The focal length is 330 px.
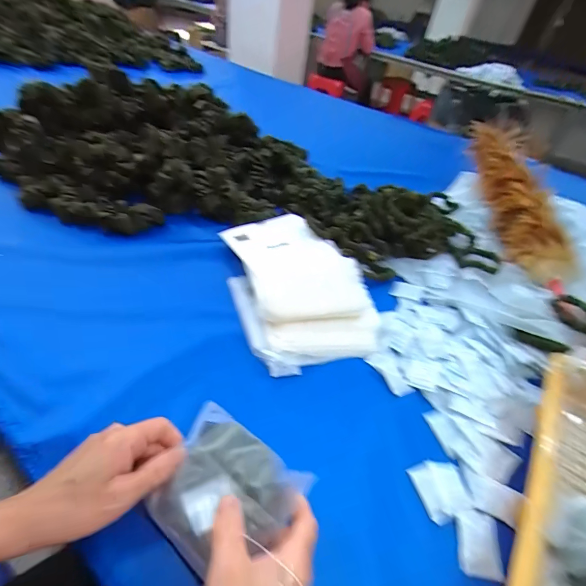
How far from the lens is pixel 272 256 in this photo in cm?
52.6

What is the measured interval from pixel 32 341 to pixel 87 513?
24.7 cm

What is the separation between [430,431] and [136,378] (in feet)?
1.100

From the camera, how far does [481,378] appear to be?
1.366 feet

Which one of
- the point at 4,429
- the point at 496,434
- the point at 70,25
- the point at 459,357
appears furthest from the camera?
the point at 70,25

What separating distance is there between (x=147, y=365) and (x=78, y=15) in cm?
172.0

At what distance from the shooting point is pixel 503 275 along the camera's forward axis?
23.23 inches

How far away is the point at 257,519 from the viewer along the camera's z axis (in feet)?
0.812

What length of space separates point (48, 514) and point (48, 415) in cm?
13.0

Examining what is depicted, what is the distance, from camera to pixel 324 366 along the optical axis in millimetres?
407

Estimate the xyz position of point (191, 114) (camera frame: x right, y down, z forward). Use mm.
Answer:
(-214, -375, 702)

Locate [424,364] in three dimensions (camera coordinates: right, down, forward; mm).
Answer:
(166, 90, 423)

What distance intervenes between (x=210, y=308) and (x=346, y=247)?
0.882 ft

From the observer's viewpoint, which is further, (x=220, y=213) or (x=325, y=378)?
(x=220, y=213)

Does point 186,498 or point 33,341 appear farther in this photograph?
point 33,341

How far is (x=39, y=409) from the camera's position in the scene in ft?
1.077

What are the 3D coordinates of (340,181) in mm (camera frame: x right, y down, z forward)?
(106, -252, 754)

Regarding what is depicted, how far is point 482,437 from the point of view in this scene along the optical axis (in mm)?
364

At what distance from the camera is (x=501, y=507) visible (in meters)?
0.320

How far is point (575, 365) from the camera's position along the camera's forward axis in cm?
37.7

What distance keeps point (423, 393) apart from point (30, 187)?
0.676 meters

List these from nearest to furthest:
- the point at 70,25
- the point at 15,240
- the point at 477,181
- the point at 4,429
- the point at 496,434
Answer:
the point at 4,429, the point at 496,434, the point at 15,240, the point at 477,181, the point at 70,25
